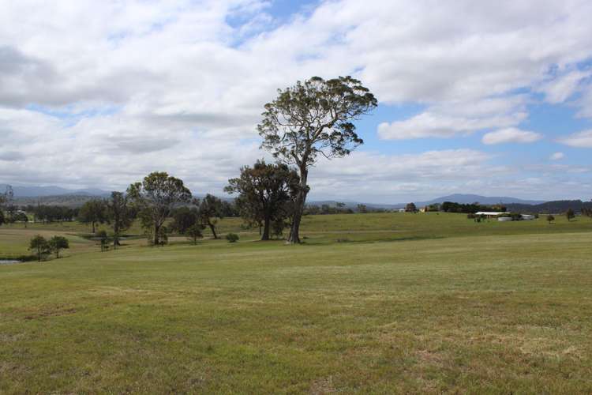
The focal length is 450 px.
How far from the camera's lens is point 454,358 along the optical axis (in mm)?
7633

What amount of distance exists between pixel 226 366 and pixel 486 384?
422 centimetres

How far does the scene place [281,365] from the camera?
7738 millimetres

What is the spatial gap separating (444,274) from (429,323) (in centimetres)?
762

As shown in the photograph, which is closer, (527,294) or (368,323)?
(368,323)

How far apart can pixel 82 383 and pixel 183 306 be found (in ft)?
17.6

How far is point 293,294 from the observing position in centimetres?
1401

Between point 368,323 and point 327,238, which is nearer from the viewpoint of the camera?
point 368,323

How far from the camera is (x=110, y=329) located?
1041cm

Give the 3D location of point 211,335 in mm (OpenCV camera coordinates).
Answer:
(-1837, 2981, 9648)

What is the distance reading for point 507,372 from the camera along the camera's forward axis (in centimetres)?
700

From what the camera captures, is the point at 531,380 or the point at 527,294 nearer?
the point at 531,380

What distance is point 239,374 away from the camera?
741 cm

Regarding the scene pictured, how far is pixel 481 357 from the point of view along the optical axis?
300 inches

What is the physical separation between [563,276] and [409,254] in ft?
41.1

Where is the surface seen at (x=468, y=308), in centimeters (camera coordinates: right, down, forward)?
(426, 274, 1101)

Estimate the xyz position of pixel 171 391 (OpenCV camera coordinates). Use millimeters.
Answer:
(-1927, 3004, 6910)

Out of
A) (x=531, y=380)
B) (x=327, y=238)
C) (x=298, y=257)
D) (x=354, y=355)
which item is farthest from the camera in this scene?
(x=327, y=238)

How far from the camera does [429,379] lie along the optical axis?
6887 millimetres

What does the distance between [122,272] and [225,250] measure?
69.1 ft

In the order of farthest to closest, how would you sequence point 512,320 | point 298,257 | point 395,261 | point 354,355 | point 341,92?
1. point 341,92
2. point 298,257
3. point 395,261
4. point 512,320
5. point 354,355

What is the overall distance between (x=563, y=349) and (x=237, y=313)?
727cm

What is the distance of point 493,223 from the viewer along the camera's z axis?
79125 millimetres
